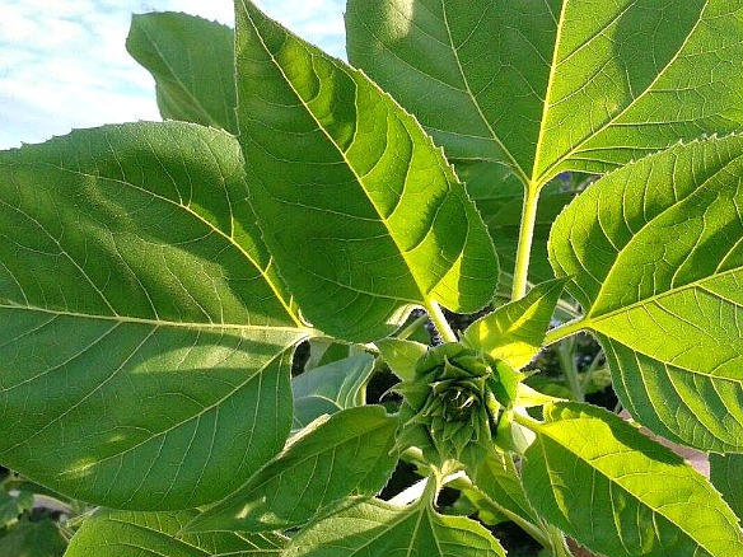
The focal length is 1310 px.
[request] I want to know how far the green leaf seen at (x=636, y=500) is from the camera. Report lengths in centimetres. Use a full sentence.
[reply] Relative to the camera, the green leaf seen at (x=636, y=500) sits at a depth of 54.2 centimetres.
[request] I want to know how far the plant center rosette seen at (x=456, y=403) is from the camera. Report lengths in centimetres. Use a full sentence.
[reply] Relative to the camera, the plant center rosette seen at (x=456, y=403) sits at a depth of 54.0 centimetres.
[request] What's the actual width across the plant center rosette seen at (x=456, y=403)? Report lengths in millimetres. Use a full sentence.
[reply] The true width of the plant center rosette seen at (x=456, y=403) is 53 millimetres.
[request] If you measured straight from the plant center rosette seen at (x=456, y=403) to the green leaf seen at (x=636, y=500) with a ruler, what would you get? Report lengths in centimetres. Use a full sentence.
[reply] In the real scene, the plant center rosette seen at (x=456, y=403) and the green leaf seen at (x=636, y=500) are separated by 8.5 centimetres, point to point.
